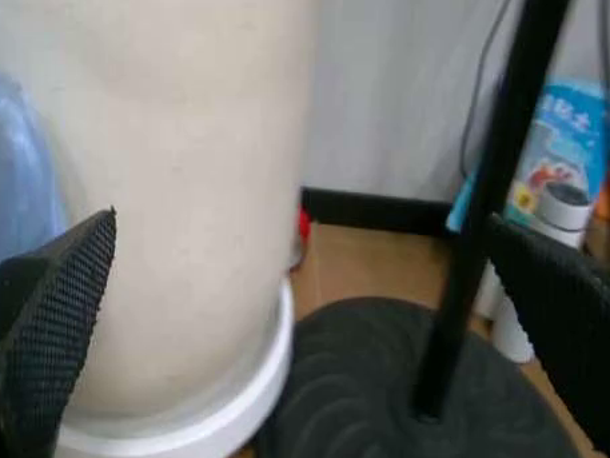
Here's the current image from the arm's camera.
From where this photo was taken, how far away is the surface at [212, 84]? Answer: approx. 30.8 cm
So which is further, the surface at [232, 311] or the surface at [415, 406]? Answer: the surface at [415, 406]
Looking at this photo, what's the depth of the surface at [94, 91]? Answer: approx. 27.2 cm
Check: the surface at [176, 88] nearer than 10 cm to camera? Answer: no
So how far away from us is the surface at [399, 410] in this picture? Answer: approx. 56.8 cm
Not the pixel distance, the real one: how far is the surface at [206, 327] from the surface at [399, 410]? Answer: approx. 28.7 cm
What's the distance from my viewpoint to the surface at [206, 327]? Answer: approx. 40.3 cm
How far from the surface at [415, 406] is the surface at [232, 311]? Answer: approx. 26.9 cm
